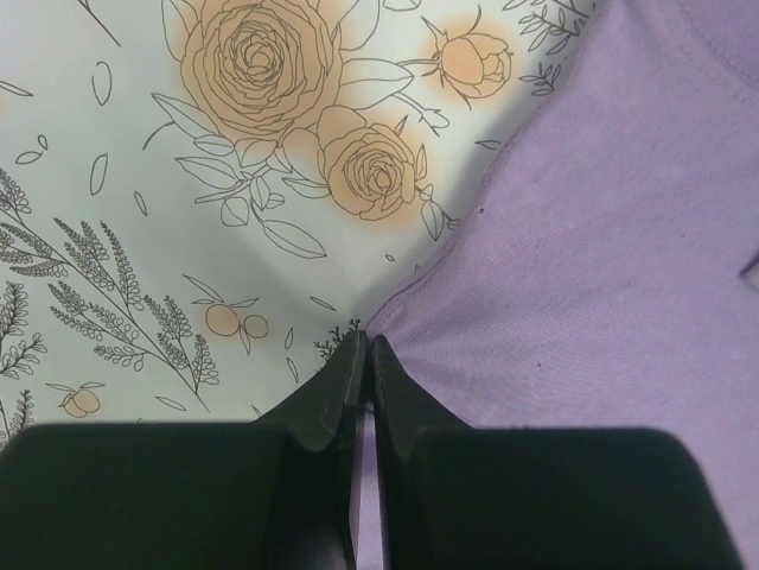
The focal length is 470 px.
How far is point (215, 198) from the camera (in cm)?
13.6
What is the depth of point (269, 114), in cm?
12.7
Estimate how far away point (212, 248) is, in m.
0.141
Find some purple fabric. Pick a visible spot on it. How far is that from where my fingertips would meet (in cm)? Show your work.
Where the fingertips would meet: at (365, 345), depth ~ 14.9 cm
Purple fabric: at (588, 302), depth ~ 14.7 cm
Forward = object depth - fingertip depth = 14.7 - 14.9 = -0.2 cm
Right of the fingertips ~ 7.1 cm
Down from the fingertips ~ -1.4 cm
Straight-line distance = sqrt(forward**2 + right**2 + down**2) = sqrt((-0.2)**2 + 7.1**2 + (-1.4)**2) = 7.2 cm
